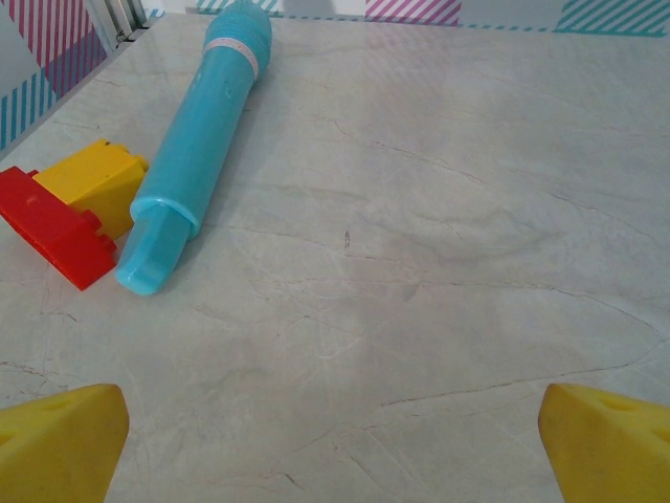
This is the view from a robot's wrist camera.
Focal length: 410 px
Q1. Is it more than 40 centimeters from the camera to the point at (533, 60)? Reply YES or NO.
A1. NO

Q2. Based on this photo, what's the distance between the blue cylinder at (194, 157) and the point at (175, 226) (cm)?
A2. roughly 4.1 centimeters

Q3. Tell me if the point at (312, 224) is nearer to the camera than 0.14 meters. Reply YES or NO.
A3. NO

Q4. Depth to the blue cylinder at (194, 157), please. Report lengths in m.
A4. I'd estimate 0.202 meters.

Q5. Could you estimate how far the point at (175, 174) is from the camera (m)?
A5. Somewhere near 0.191 meters.

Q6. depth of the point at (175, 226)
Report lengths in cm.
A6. 18.2 centimeters.

